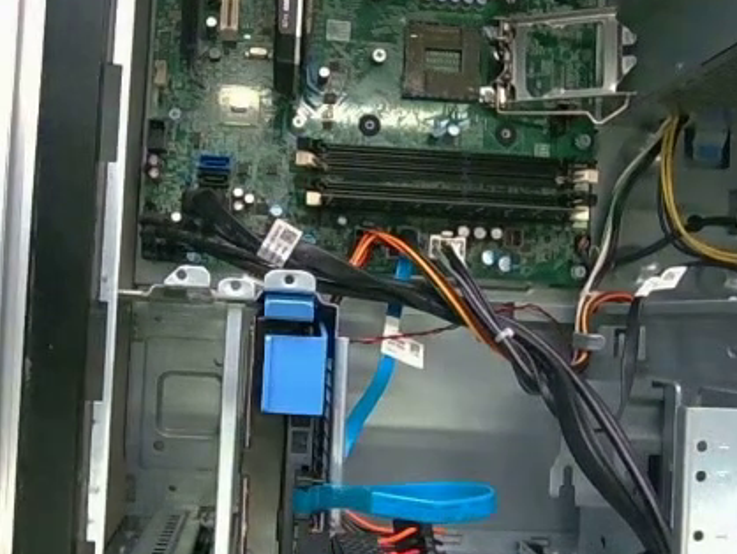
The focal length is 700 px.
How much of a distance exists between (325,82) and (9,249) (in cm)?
19.7

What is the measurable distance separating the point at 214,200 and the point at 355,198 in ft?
0.252

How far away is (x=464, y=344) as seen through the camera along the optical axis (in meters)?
0.406

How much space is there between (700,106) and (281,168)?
0.719ft

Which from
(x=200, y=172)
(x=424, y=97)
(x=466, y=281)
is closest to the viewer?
(x=466, y=281)

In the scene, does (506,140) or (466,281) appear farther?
(506,140)

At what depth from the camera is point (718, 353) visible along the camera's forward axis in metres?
0.286

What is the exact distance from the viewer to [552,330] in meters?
0.402

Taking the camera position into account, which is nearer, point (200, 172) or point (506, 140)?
point (200, 172)

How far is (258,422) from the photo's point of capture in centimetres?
23.4

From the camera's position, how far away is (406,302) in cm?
32.9

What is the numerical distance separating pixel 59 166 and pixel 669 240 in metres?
0.331

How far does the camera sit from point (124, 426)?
0.367 metres

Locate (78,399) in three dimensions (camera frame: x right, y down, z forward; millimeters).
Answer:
(-89, 38, 207)

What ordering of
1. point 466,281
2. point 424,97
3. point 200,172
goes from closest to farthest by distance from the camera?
point 466,281 < point 200,172 < point 424,97

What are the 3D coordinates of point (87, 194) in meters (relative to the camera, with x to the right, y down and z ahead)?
(-0.087, -0.026, 0.210)

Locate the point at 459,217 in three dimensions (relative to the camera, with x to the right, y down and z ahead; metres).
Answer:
(0.047, -0.031, 0.381)

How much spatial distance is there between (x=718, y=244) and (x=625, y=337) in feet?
0.415

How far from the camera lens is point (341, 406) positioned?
0.805 feet

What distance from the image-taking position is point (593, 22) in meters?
0.401

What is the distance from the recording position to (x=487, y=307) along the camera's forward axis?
33.4 centimetres

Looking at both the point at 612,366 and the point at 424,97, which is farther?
the point at 424,97

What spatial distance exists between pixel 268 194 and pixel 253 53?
7.7cm
